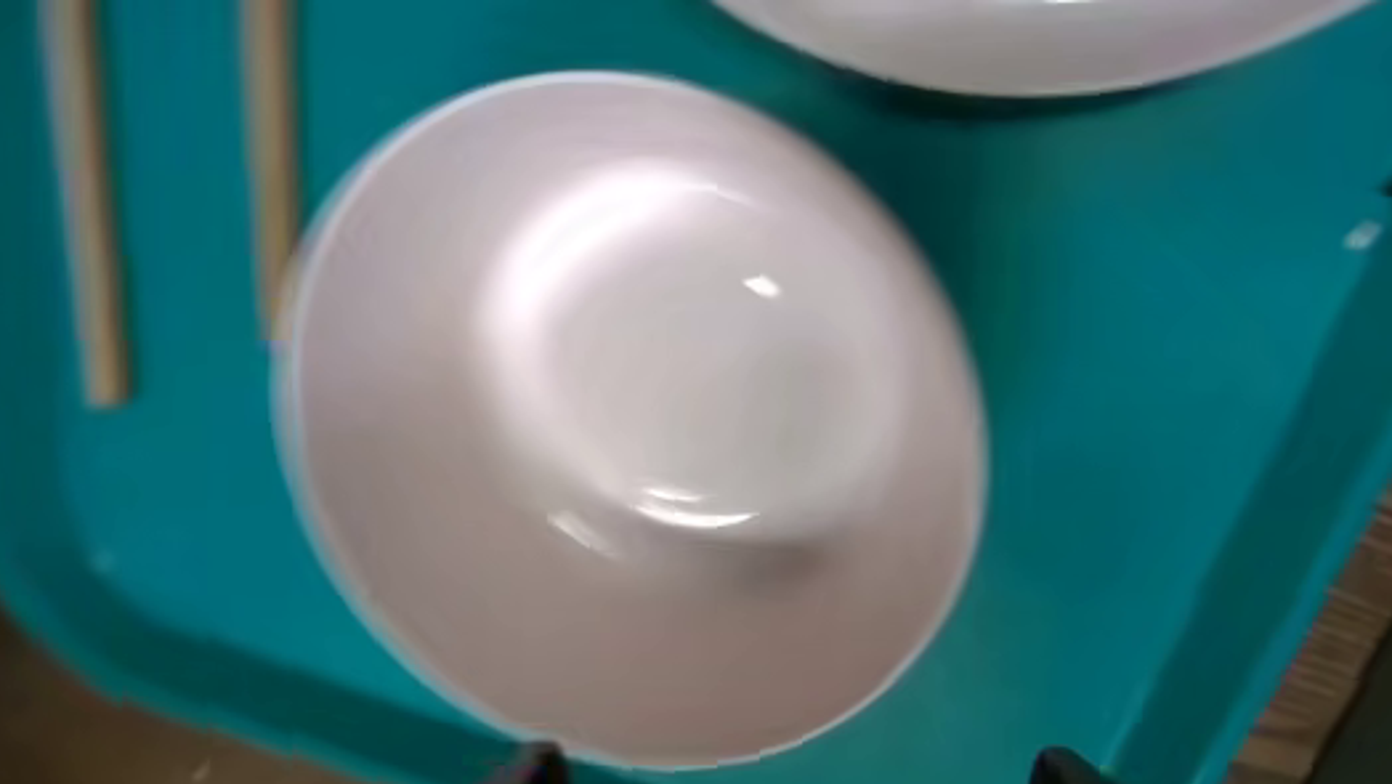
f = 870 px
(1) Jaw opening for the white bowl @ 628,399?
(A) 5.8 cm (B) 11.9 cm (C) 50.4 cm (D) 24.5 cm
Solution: B
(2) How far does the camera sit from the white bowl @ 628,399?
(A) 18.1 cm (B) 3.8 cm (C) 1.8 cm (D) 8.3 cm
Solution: A
